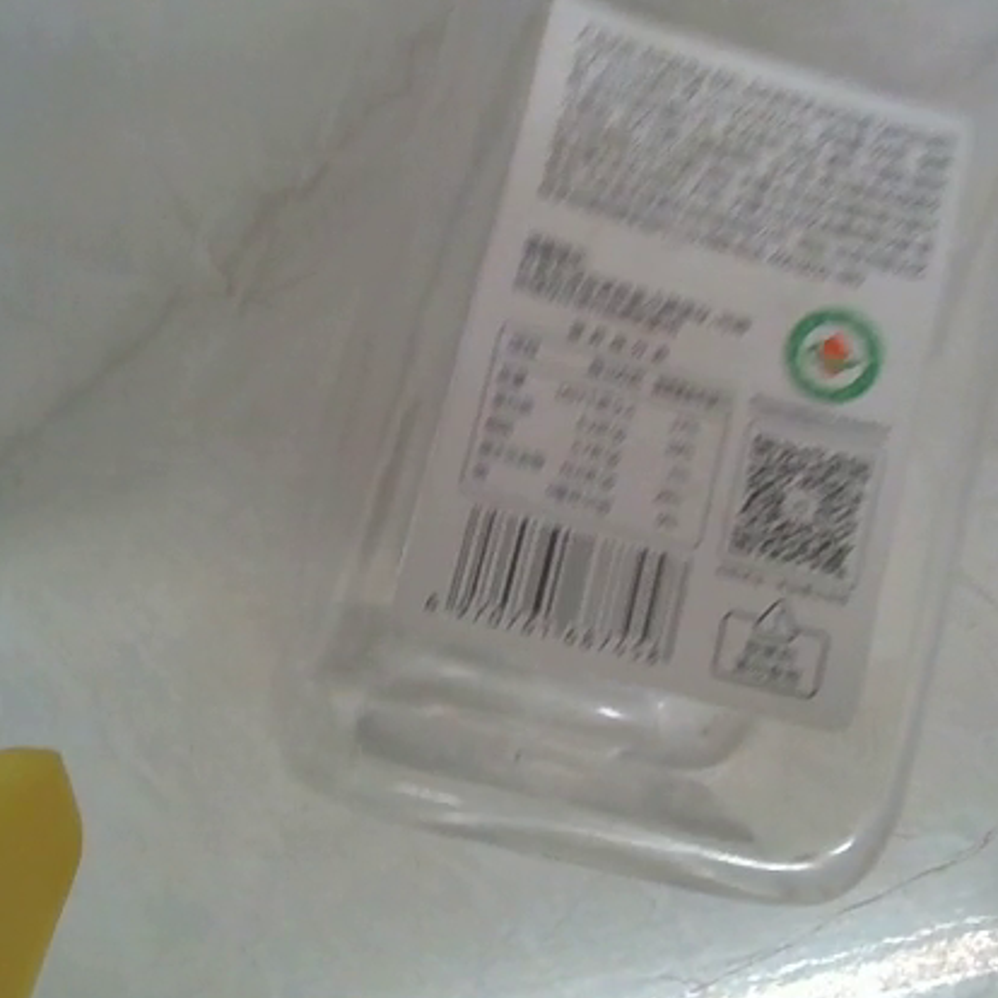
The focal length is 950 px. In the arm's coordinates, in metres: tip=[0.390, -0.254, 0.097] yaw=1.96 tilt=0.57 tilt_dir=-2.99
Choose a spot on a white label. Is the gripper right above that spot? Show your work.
White label: pixel (659, 502)
Where the gripper would land: (482, 679)
Offset right in the picture ≈ 0.018 m
Offset up in the picture ≈ 0.030 m
Picture right, in the arm's axes = (cos(yaw), sin(yaw)) = (cos(1.96), sin(1.96)) = (-0.379, 0.925)
Picture up, in the arm's axes = (-sin(yaw), cos(yaw)) = (-0.925, -0.379)
Move = offset right × picture right + offset up × picture up = 0.018 × (-0.379, 0.925) + 0.030 × (-0.925, -0.379) = (-0.035, 0.005) m
Goal = tip + move = (0.390, -0.254) + (-0.035, 0.005) = (0.355, -0.249) m
Length of the move = √((-0.035)² + 0.005²) = 0.035 m
Lined up (within 0.02 m)? 0.035 ≥ 0.02, so no
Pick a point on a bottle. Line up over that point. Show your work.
Bottle: pixel (668, 365)
Where the gripper would land: (482, 679)
Offset right in the picture ≈ 0.019 m
Offset up in the picture ≈ 0.047 m
Picture right, in the arm's axes = (cos(yaw), sin(yaw)) = (cos(1.96), sin(1.96)) = (-0.379, 0.925)
Picture up, in the arm's axes = (-sin(yaw), cos(yaw)) = (-0.925, -0.379)
Move = offset right × picture right + offset up × picture up = 0.019 × (-0.379, 0.925) + 0.047 × (-0.925, -0.379) = (-0.051, 0.000) m
Goal = tip + move = (0.390, -0.254) + (-0.051, 0.000) = (0.339, -0.254) m
Length of the move = √((-0.051)² + 0.000²) = 0.051 m
Lined up to begin with (within 0.02 m)? 0.051 ≥ 0.02, so no
